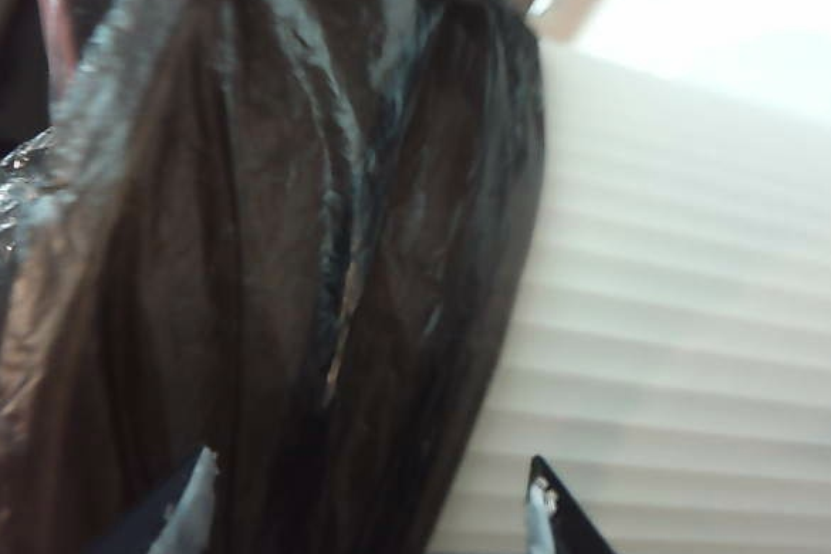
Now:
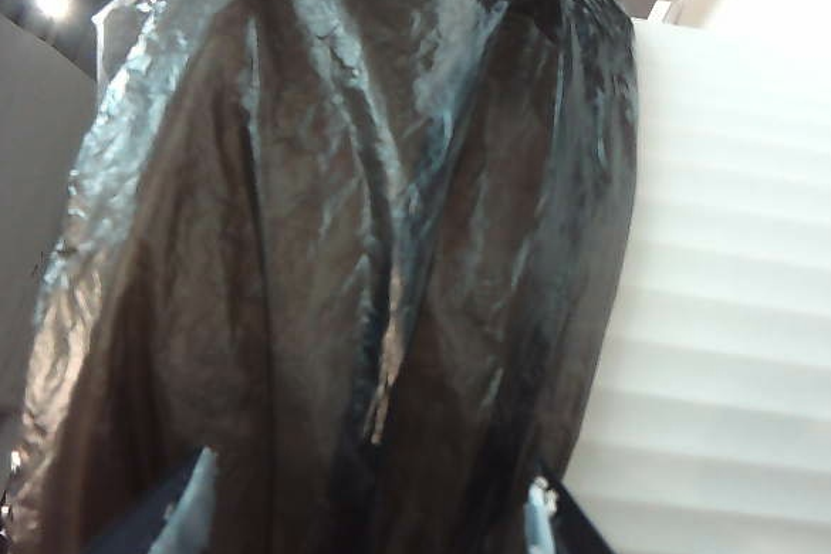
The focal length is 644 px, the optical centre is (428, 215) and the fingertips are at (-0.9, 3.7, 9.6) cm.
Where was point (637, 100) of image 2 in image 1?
[543, 96]
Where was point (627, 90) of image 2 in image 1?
[537, 88]
